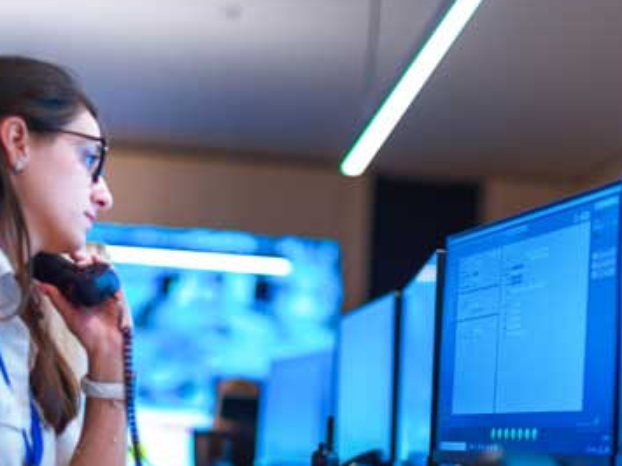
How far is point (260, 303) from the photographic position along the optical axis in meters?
7.68

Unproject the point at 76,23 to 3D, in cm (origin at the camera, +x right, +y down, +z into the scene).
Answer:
(-106, -94, 571)

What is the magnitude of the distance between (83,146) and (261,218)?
595 cm

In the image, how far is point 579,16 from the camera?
5.33 m

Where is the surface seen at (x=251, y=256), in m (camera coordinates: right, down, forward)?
(-0.36, 0.14, 7.69)

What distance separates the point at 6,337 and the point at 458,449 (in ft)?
2.33

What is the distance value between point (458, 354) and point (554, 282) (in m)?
0.33

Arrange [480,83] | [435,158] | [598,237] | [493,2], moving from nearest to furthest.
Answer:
[598,237]
[493,2]
[480,83]
[435,158]

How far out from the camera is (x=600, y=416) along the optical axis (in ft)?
4.94

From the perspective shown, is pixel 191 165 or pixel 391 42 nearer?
pixel 391 42

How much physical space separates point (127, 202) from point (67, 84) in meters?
5.83

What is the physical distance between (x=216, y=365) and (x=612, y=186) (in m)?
6.09

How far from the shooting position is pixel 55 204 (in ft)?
5.54

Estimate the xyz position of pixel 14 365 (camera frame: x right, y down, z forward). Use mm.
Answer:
(-377, 168, 1594)

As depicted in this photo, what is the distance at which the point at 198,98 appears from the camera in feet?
22.0

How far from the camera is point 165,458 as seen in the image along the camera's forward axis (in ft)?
24.4

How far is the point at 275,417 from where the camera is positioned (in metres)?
4.74

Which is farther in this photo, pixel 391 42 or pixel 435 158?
pixel 435 158

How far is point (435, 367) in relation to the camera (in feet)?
6.72

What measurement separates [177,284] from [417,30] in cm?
269

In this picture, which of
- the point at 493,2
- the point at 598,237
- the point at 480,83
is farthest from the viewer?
the point at 480,83

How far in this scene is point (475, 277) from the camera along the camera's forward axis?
1.90m

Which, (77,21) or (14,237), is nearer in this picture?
(14,237)
